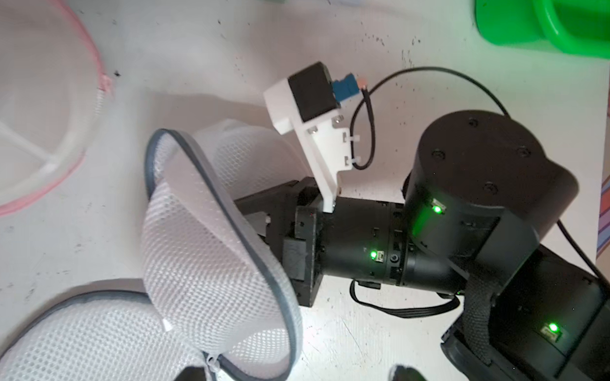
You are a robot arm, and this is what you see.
Which has the larger depth value, the surface at x=114, y=139 or the surface at x=394, y=355?
(a) the surface at x=394, y=355
(b) the surface at x=114, y=139
Answer: (a)
Depth estimate for the surface at x=224, y=361, please.
(a) 125 mm
(b) 60 mm
(c) 547 mm
(d) 262 mm
Answer: (d)
Guess how far the surface at x=156, y=210 is from the lens.
(a) 220 mm
(b) 425 mm
(c) 1583 mm
(d) 820 mm
Answer: (a)
I'd like to know which is nearer the camera: the surface at x=553, y=215 or the surface at x=69, y=360.
(a) the surface at x=553, y=215
(b) the surface at x=69, y=360
Answer: (a)
